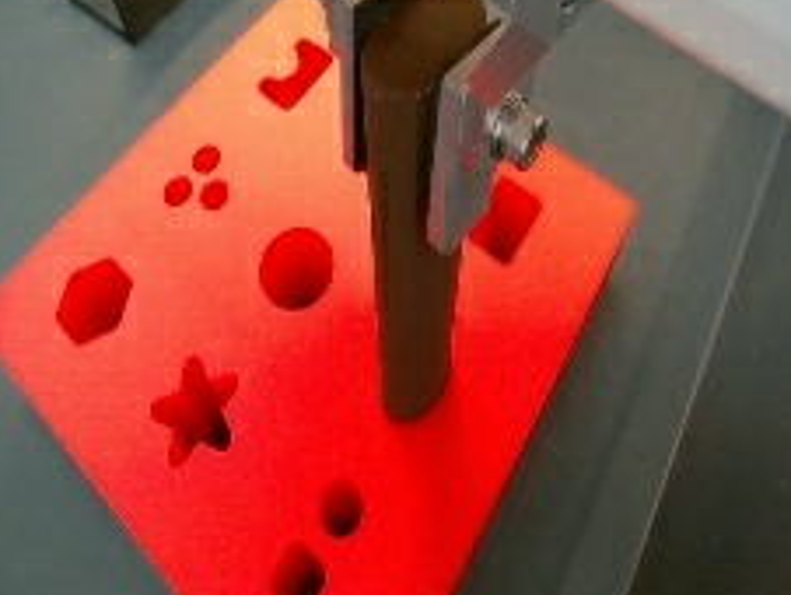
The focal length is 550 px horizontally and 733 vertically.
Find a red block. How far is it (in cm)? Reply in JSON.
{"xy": [320, 540], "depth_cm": 20.7}
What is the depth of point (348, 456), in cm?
21.9
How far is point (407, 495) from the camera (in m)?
0.212
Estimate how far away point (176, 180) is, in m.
0.284
